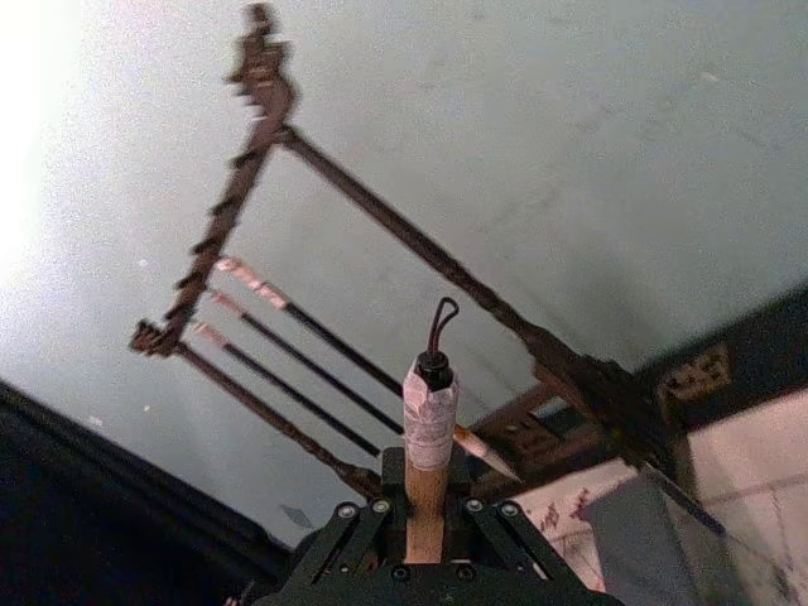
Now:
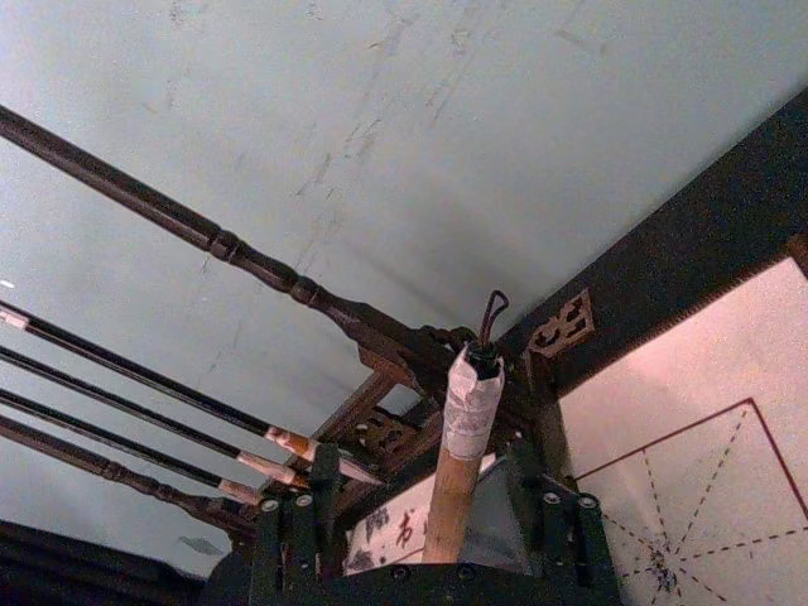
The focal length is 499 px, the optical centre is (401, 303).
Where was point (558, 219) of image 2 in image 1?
[705, 281]
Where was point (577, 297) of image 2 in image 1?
[714, 351]
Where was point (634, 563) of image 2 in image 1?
[756, 576]
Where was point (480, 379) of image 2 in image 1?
moved
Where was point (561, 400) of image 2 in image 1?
[690, 437]
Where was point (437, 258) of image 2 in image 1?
[586, 298]
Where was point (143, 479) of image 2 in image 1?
[308, 440]
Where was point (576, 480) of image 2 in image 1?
[703, 504]
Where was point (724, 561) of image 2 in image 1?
out of view
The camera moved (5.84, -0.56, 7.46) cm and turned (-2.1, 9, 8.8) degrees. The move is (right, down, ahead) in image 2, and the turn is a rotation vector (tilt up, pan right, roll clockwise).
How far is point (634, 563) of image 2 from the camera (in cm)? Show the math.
In image 1: (756, 576)
Lens distortion: small
With the camera's turn undone = (756, 576) rotated by (2.1, -9, -8.8) degrees = (676, 483)
Shift in y = 483 − 563 = -80 px
Pixels from centre = 483 − 303 = 180 px
Depth = (focal length × move down − pixels from centre × move ahead) / shift = (499 × (-0.56) − 180 × 7.46) / (-80) = (-279.44 − 1342.8) / (-80) = -1622.24 / (-80) = 20.3 cm
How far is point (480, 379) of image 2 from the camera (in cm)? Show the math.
In image 1: it moved, so can't triangulate
Depth by eye ≈ 13.7 cm
